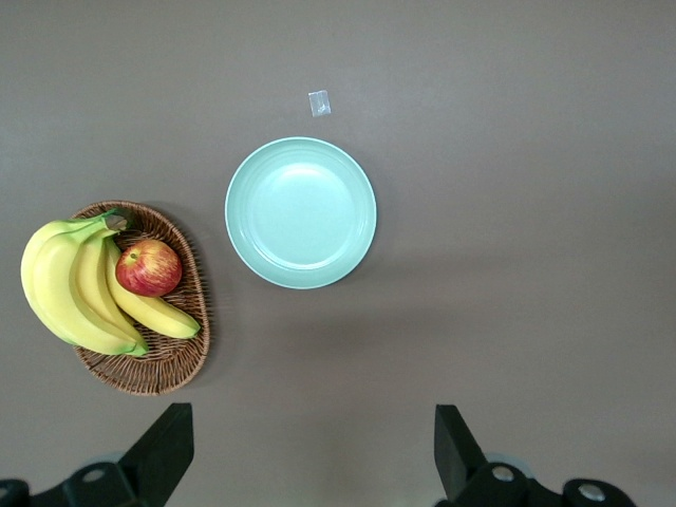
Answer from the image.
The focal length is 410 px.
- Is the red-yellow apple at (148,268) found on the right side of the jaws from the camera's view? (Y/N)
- N
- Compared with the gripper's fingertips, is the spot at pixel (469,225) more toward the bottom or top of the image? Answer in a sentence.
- The spot at pixel (469,225) is closer to the top edge than the gripper's fingertips.
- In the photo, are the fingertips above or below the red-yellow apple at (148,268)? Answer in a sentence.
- In the photo, the fingertips are below the red-yellow apple at (148,268).
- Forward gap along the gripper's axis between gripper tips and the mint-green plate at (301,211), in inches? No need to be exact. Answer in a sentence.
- The remaining forward travel before the fingers are even with the mint-green plate at (301,211) is 15 in.
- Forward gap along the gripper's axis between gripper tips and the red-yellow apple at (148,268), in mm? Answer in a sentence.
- The remaining forward travel before the fingers are even with the red-yellow apple at (148,268) is 345 mm.
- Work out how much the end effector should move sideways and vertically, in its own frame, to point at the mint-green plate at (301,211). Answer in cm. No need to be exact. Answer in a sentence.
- To line the gripper up with the mint-green plate at (301,211) in its own frame, it should move 4 cm left and 9 cm up.
